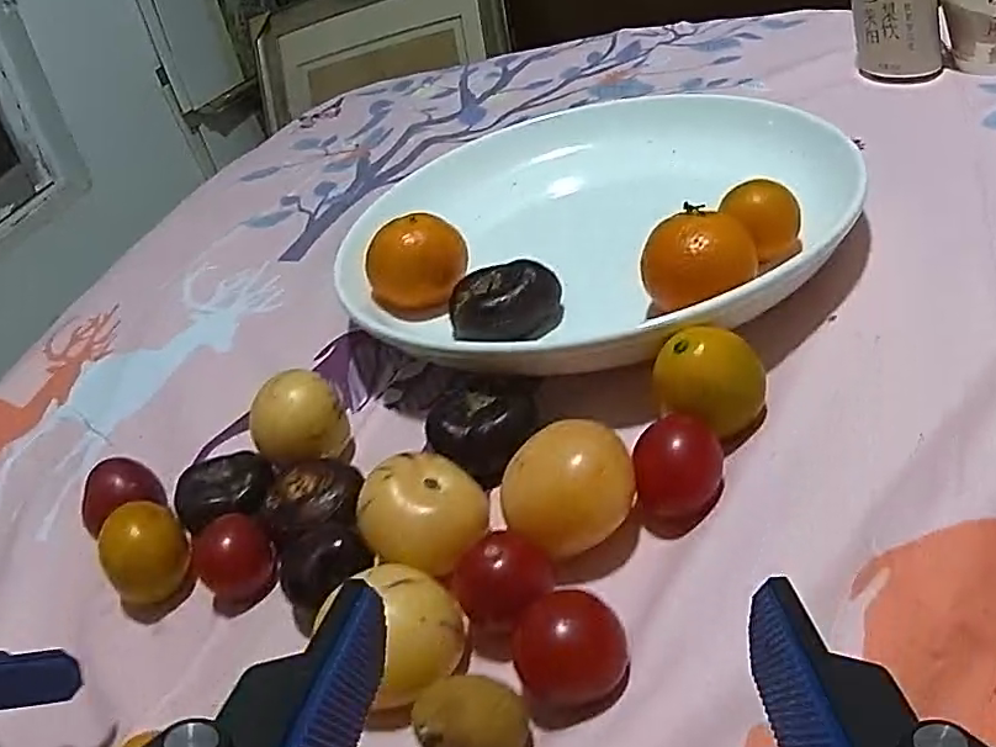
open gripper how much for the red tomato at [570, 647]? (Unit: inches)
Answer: ~1.1 in.
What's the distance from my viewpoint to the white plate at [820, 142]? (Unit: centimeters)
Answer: ~35.4 cm.
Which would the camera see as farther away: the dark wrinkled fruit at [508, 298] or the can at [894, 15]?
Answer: The can.
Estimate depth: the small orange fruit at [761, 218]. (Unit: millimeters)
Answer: ~298 mm.
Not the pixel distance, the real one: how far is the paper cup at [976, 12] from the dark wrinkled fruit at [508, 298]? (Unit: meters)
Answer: ~0.408 m.
